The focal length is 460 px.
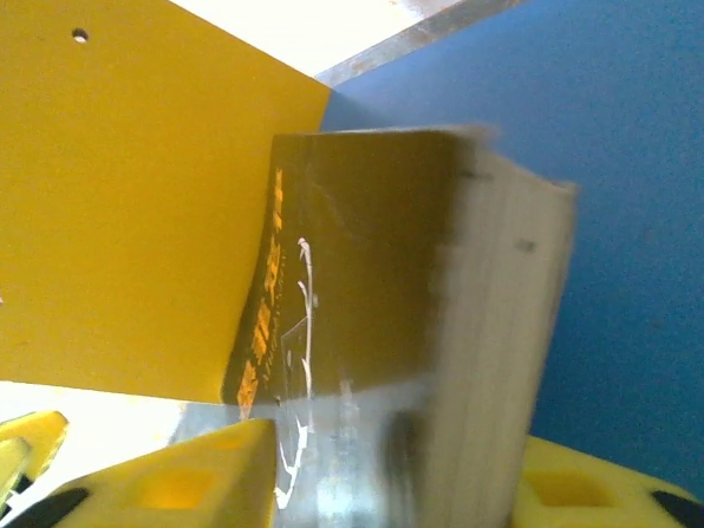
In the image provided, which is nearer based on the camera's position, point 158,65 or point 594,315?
point 594,315

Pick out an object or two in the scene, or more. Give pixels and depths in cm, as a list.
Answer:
- blue board [645,165]: 10.8 cm

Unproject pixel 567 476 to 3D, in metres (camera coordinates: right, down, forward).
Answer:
(0.033, 0.033, 0.069)

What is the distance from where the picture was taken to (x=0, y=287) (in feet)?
0.699

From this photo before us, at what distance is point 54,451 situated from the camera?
39.6 cm

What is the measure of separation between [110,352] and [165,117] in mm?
124

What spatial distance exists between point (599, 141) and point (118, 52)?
0.218 m

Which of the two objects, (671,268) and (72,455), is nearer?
(671,268)

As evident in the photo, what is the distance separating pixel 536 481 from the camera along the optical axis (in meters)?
0.069

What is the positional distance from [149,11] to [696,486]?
0.275 m

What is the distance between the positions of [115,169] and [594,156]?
0.697ft

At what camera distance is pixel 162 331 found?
9.86 inches

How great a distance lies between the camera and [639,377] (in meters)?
0.097

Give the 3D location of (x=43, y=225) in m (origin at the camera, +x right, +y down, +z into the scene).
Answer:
(-0.144, -0.018, 0.218)

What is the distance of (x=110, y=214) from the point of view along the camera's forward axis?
0.231 meters

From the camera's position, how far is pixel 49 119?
0.704 feet

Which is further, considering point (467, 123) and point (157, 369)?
point (157, 369)

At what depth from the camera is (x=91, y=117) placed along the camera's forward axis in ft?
0.729
